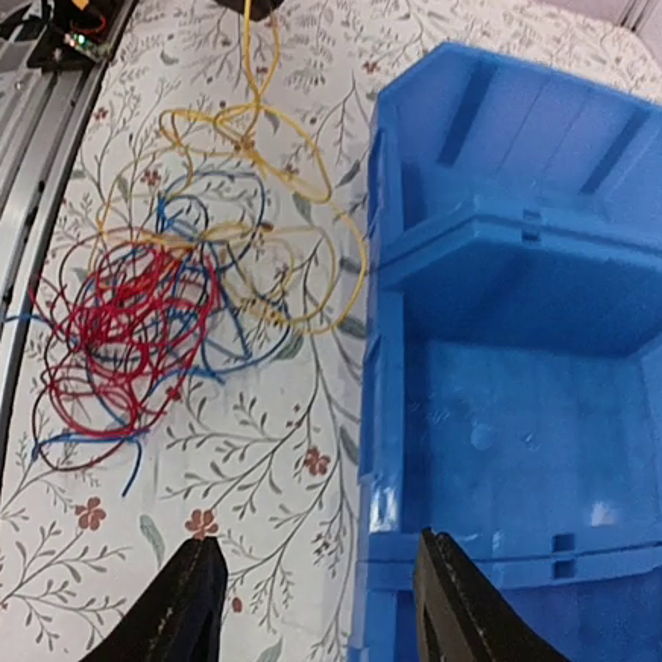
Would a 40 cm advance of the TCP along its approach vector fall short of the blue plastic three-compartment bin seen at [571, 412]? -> No.
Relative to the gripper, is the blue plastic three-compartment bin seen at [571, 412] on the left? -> No.
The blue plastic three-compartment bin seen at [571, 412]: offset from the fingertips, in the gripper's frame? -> Right by 17.6 cm, down by 11.7 cm, forward by 18.4 cm.
